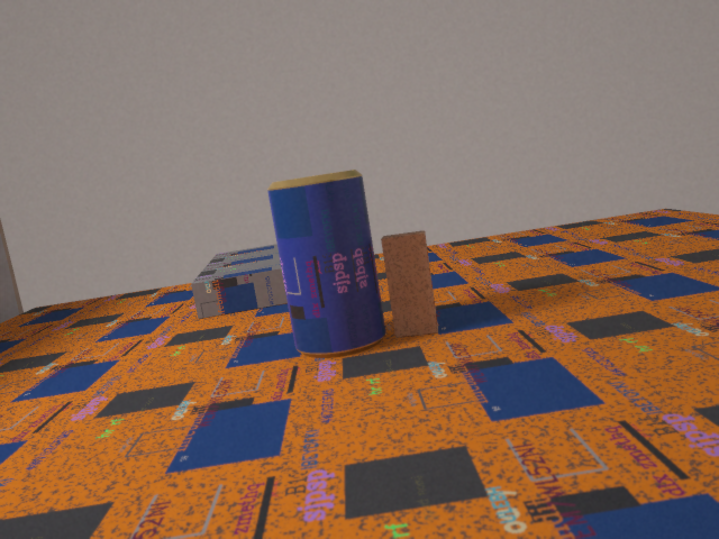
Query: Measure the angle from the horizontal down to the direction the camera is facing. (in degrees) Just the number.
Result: 9
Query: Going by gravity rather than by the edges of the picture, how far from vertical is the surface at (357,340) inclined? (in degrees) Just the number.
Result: 0
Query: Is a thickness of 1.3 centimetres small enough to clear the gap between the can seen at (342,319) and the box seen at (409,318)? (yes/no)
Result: No
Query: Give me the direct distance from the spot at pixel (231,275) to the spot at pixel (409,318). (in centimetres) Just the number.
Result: 24.1
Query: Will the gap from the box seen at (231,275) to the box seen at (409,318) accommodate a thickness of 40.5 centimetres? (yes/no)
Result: No
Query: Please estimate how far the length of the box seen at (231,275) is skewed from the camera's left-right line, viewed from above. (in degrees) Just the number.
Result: 83
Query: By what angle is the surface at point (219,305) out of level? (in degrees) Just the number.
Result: 90
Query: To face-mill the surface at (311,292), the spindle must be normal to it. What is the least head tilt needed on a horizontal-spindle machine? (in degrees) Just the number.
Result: 0
